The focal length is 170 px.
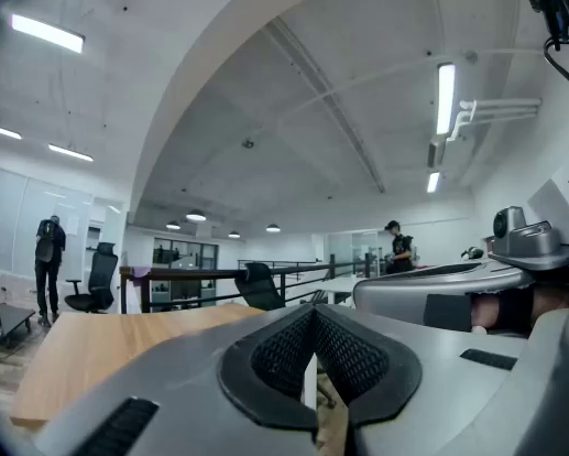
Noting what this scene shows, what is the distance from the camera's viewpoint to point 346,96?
2006 millimetres

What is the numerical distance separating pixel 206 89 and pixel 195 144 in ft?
4.633

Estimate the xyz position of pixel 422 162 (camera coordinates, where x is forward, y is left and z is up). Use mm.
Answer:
(3158, -3422, 1675)

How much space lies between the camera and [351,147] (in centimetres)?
318.0

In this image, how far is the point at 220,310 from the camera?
1.127 metres

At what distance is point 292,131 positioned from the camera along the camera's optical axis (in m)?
2.933

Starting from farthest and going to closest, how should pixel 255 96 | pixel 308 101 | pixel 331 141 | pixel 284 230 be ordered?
pixel 284 230, pixel 331 141, pixel 255 96, pixel 308 101

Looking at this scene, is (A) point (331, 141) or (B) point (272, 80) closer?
(B) point (272, 80)

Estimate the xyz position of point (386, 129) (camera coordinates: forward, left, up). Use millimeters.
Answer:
(2494, -1894, 1898)

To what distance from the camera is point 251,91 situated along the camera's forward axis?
2166mm

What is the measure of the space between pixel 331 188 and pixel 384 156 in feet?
6.557

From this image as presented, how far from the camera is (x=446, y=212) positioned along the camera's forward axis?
3648mm

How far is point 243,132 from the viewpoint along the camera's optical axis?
2968 mm

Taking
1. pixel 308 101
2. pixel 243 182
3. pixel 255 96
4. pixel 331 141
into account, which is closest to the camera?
pixel 308 101

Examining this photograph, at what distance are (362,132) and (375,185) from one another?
259.3cm

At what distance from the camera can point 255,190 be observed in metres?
5.216

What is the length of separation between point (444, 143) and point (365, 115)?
1408 mm

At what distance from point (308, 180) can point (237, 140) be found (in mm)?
2248

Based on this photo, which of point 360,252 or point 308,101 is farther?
point 360,252

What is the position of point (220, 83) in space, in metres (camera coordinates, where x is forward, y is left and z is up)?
(1.977, 1.032, 2.142)

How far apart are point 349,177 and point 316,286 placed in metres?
3.501

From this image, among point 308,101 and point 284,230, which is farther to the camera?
point 284,230

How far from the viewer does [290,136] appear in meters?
3.055
